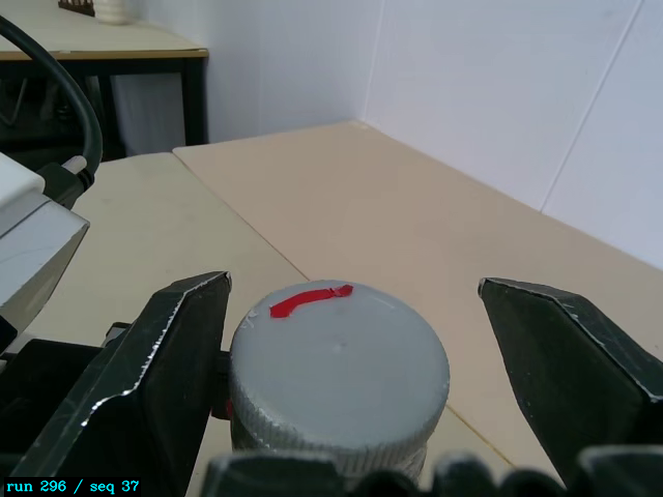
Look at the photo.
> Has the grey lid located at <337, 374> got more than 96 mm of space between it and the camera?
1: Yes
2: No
2: No
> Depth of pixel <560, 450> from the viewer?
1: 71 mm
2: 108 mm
1: 71 mm
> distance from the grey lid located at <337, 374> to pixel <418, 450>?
22 mm
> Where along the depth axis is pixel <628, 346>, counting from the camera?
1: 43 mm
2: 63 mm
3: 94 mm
2: 63 mm
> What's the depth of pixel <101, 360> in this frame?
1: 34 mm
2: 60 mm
2: 60 mm
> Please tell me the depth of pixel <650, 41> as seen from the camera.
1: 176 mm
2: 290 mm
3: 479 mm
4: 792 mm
3: 479 mm
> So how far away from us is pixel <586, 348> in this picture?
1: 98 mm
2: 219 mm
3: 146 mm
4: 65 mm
4: 65 mm
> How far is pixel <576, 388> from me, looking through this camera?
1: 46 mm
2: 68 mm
2: 68 mm
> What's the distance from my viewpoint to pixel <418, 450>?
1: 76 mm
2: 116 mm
1: 76 mm
